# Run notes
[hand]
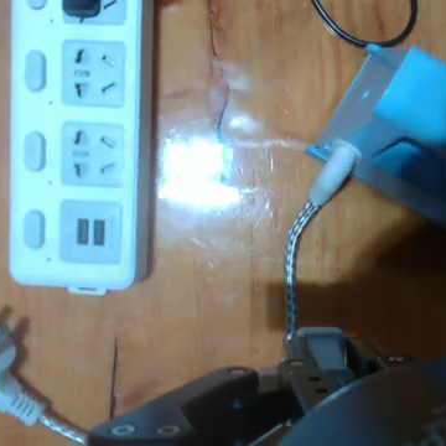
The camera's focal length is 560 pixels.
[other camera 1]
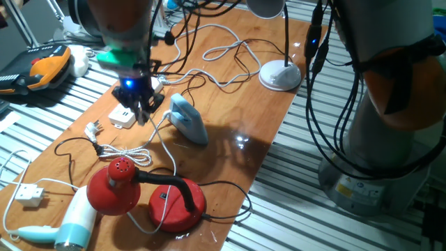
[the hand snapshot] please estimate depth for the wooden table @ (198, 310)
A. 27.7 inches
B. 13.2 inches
B
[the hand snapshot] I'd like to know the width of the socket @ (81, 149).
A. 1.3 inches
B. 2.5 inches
A
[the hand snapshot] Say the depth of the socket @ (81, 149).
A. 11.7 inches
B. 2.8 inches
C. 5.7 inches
A
